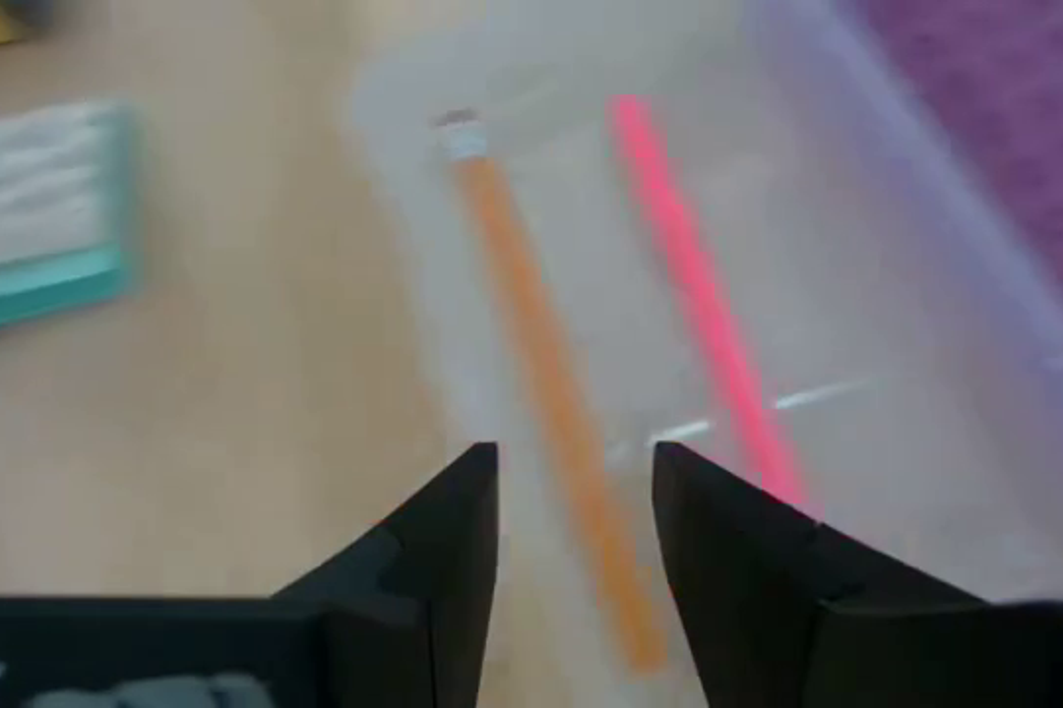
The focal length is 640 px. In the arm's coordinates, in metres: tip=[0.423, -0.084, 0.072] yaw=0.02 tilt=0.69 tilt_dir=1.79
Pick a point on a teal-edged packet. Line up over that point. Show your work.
Teal-edged packet: pixel (40, 282)
Spot straight below the gripper: (593, 505)
Error right in the image ≈ -0.182 m
Error up in the image ≈ 0.074 m
Image right, in the arm's axes = (cos(yaw), sin(yaw)) = (cos(0.02), sin(0.02)) = (1.000, 0.020)
Image up, in the arm's axes = (-sin(yaw), cos(yaw)) = (-0.020, 1.000)
Move = error right × image right + error up × image up = -0.182 × (1.000, 0.020) + 0.074 × (-0.020, 1.000) = (-0.183, 0.070) m
Target = tip + move = (0.423, -0.084) + (-0.183, 0.070) = (0.240, -0.014) m
Length of the move = √((-0.183)² + 0.070²) = 0.196 m
Lined up before the move (within 0.02 m)? 0.196 ≥ 0.02, so no
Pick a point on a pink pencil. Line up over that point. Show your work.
Pink pencil: pixel (674, 223)
Spot straight below the gripper: (593, 505)
Error right in the image ≈ 0.029 m
Error up in the image ≈ 0.085 m
Image right, in the arm's axes = (cos(yaw), sin(yaw)) = (cos(0.02), sin(0.02)) = (1.000, 0.020)
Image up, in the arm's axes = (-sin(yaw), cos(yaw)) = (-0.020, 1.000)
Move = error right × image right + error up × image up = 0.029 × (1.000, 0.020) + 0.085 × (-0.020, 1.000) = (0.027, 0.086) m
Target = tip + move = (0.423, -0.084) + (0.027, 0.086) = (0.450, 0.002) m
Length of the move = √(0.027² + 0.086²) = 0.090 m
Lined up before the move (within 0.02 m)? 0.090 ≥ 0.02, so no
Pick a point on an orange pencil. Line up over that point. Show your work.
Orange pencil: pixel (569, 429)
Spot straight below the gripper: (593, 505)
Error right in the image ≈ -0.007 m
Error up in the image ≈ 0.022 m
Image right, in the arm's axes = (cos(yaw), sin(yaw)) = (cos(0.02), sin(0.02)) = (1.000, 0.020)
Image up, in the arm's axes = (-sin(yaw), cos(yaw)) = (-0.020, 1.000)
Move = error right × image right + error up × image up = -0.007 × (1.000, 0.020) + 0.022 × (-0.020, 1.000) = (-0.007, 0.022) m
Target = tip + move = (0.423, -0.084) + (-0.007, 0.022) = (0.416, -0.062) m
Length of the move = √((-0.007)² + 0.022²) = 0.023 m
Lined up before the move (within 0.02 m)? 0.023 ≥ 0.02, so no
